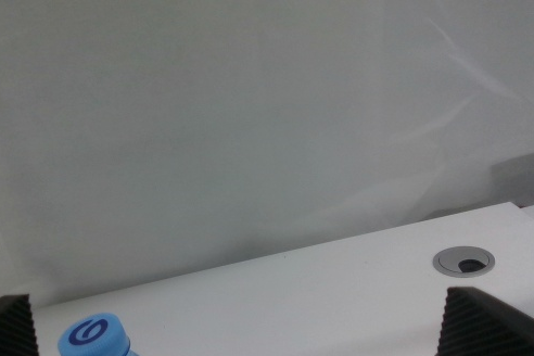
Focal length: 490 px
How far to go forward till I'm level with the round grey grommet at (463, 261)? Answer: About 33.4 cm
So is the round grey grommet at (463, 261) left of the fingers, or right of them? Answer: Right
